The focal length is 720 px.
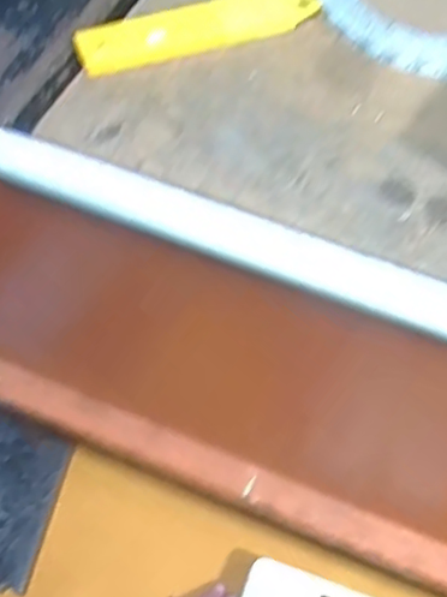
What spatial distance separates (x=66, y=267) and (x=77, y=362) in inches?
4.02

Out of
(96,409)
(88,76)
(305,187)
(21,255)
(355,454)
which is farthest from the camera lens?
(21,255)

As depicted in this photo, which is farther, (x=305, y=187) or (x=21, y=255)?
(x=21, y=255)

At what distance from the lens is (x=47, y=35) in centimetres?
36.8

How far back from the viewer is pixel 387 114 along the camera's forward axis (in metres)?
0.347

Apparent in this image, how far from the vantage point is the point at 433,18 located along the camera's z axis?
394 mm

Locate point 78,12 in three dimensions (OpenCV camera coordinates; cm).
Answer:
(-7.5, -14.8, 37.8)

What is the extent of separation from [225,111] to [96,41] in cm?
7.5

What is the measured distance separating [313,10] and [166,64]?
8.8cm

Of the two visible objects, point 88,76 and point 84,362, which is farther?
point 84,362

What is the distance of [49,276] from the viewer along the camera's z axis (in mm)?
739

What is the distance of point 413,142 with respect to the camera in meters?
0.337

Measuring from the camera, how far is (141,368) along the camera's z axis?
2.469 feet

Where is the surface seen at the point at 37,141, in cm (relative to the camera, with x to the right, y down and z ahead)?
(-8.3, -7.1, 32.9)

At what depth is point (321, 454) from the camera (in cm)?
65.3

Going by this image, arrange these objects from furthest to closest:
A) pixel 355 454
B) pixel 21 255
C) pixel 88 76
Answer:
pixel 21 255 → pixel 355 454 → pixel 88 76

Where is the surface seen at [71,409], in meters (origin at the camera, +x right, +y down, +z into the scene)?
(-0.111, 0.081, 0.541)

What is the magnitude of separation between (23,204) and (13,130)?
1.236 feet

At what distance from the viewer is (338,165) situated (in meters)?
0.327

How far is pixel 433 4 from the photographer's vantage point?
397 mm

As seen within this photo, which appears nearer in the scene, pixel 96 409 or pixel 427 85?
pixel 427 85

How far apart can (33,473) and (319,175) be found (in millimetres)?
398

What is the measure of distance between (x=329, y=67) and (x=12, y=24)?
0.163 m
